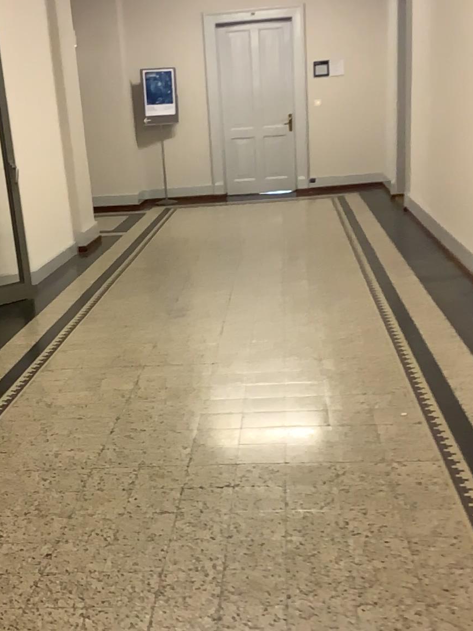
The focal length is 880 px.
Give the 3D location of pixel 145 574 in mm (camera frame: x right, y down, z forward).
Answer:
(-292, 836, 2780)

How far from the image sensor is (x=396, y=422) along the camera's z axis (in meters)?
3.92

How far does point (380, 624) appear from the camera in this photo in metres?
2.46

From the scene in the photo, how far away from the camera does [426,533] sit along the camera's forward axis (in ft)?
9.67

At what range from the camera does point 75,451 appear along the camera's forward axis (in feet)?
12.4

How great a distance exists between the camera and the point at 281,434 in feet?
12.6

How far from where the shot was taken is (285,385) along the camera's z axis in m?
4.44

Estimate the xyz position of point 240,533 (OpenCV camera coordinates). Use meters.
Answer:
(0.01, 0.76, 3.02)

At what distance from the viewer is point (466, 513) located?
10.1ft

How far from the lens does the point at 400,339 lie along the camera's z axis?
503 cm

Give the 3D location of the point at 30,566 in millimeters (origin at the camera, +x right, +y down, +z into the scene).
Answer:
(-688, 838, 2861)

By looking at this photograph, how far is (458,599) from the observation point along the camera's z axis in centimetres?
254
